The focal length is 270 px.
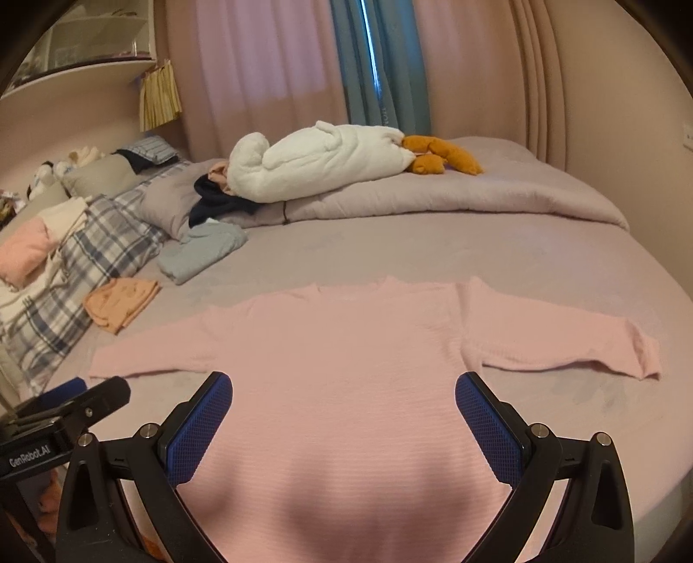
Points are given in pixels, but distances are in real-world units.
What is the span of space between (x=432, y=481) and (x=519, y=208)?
0.684m

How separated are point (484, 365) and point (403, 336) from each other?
11.2cm

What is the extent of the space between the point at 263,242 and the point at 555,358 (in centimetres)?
66.3

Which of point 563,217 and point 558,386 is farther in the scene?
point 563,217

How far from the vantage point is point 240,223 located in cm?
74.6

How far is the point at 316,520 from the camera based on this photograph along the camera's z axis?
17.6cm

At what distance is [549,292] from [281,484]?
468 mm

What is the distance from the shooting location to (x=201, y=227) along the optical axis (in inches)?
27.65

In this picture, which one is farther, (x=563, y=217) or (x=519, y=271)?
(x=563, y=217)

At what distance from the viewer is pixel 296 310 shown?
0.415 m

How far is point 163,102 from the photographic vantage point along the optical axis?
956 millimetres

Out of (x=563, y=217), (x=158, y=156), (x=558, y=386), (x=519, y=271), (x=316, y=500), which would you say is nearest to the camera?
(x=316, y=500)

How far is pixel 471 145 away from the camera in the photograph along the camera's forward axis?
996 mm

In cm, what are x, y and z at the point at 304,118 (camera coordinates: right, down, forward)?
(-22.7, -97.5, 120.4)

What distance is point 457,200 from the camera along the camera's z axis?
1.983 ft

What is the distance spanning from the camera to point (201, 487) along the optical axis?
201 mm

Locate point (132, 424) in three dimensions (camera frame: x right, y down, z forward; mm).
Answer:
(-315, 188, 265)
